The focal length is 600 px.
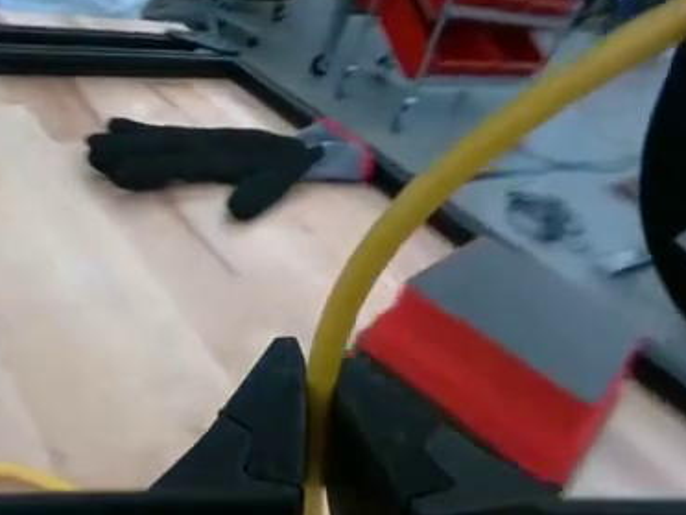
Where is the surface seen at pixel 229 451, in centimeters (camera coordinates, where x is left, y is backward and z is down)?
(1.3, -6.4, 2.1)

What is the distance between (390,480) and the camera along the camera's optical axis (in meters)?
0.07

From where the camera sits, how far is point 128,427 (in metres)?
0.23

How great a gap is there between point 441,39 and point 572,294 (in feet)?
9.61

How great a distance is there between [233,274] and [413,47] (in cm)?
286.2

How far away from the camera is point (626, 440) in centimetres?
33.1

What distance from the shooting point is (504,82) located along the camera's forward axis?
11.278ft

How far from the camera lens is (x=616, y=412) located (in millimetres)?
350

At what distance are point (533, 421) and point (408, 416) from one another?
207 millimetres

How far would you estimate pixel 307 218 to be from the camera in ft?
1.37

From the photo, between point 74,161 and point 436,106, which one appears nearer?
point 74,161

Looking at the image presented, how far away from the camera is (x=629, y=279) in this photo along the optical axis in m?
2.40

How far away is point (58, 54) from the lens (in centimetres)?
48.4

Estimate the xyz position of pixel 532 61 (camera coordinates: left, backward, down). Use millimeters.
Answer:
(-1035, -3529, -1094)

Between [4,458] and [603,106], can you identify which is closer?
[4,458]

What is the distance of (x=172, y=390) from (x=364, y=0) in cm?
332.1

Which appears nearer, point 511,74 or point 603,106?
point 511,74

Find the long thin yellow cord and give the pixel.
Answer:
(474, 143)
